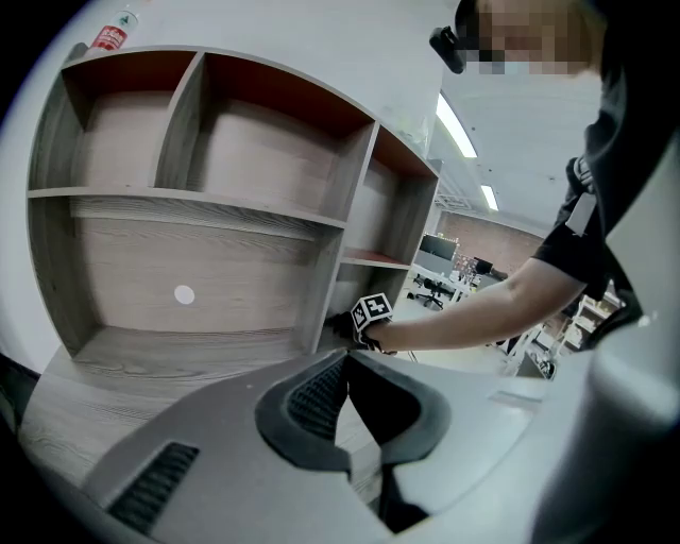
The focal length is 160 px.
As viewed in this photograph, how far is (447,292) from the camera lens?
289.2cm

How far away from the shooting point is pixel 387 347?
0.357 metres

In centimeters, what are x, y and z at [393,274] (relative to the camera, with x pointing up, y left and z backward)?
(-1.2, -16.5, -50.7)

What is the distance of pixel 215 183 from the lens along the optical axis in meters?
0.247

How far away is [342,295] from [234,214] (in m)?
0.393

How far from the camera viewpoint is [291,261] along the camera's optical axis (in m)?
0.400

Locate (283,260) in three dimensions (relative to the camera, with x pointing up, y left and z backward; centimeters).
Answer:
(2.5, 14.9, -38.7)

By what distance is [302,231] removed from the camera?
14.72 inches

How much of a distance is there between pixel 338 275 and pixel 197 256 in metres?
0.374

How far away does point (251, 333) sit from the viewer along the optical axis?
1.314 ft

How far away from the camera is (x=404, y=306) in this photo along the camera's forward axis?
2.693 m

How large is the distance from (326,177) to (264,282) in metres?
0.303

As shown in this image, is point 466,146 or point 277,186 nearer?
point 277,186

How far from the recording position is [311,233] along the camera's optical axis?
39.0 centimetres

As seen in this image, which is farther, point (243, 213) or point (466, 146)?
point (466, 146)

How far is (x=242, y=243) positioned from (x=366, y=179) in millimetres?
364

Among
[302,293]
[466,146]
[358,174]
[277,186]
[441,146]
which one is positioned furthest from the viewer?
[441,146]

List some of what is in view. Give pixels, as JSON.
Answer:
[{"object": "red-labelled bottle", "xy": [109, 37]}]
